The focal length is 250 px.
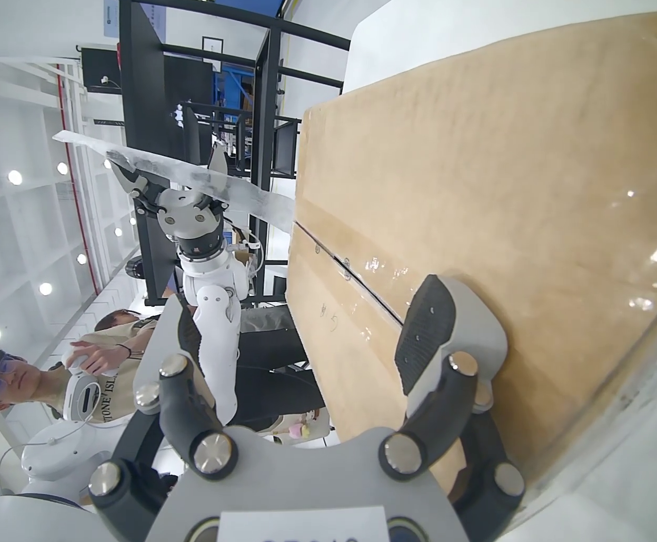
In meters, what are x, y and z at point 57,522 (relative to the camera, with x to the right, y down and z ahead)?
(-0.353, 0.330, 0.274)

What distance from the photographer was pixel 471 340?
79 mm

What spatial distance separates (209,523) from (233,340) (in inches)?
17.12

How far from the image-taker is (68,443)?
0.392m

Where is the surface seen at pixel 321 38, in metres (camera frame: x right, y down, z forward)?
(-0.020, -0.577, 0.612)

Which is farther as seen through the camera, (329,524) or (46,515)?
(46,515)

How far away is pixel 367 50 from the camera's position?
44.8 cm

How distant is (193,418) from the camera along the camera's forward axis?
0.066 meters

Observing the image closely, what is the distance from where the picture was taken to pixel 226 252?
38.7 centimetres

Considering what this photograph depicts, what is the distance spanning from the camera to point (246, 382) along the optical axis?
83.2 cm

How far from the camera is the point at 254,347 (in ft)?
2.963

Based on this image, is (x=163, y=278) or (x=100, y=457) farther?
(x=163, y=278)

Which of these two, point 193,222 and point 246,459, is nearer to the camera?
point 246,459

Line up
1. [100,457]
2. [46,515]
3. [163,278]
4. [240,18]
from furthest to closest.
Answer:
[163,278]
[240,18]
[100,457]
[46,515]

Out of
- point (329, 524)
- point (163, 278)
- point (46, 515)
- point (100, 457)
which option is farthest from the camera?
point (163, 278)

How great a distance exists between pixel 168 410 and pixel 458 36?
40.4 centimetres

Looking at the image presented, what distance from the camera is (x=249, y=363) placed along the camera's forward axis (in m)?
0.878

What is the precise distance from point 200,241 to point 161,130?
0.696 meters

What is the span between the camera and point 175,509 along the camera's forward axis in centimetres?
5.3

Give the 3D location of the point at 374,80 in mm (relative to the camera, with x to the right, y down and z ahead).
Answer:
(76, -324, 431)

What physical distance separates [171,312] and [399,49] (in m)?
0.463

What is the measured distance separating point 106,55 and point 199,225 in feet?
12.493

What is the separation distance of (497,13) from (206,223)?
386 millimetres
